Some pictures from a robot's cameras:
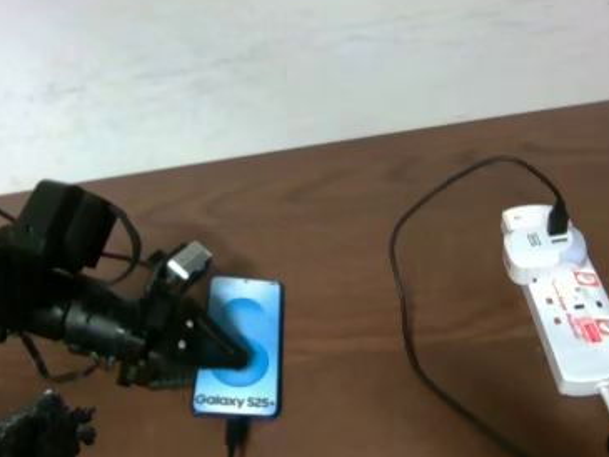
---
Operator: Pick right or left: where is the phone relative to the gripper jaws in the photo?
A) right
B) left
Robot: B)
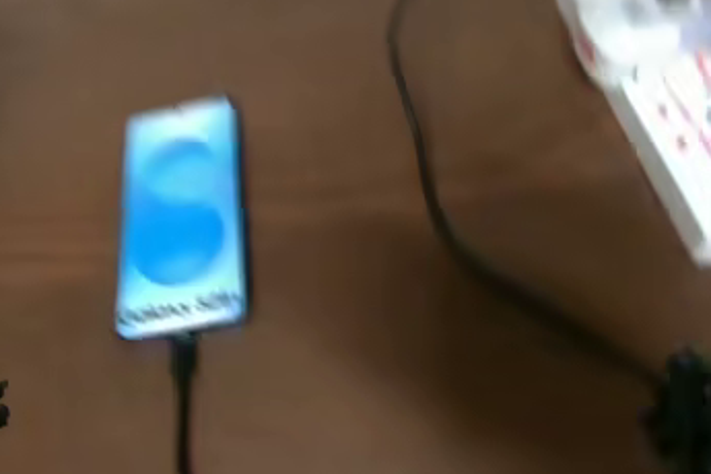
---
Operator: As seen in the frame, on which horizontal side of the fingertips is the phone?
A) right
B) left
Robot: B)
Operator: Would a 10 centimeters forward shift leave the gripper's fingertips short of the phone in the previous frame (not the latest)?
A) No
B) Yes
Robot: B)
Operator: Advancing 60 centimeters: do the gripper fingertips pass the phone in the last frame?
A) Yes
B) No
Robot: A)
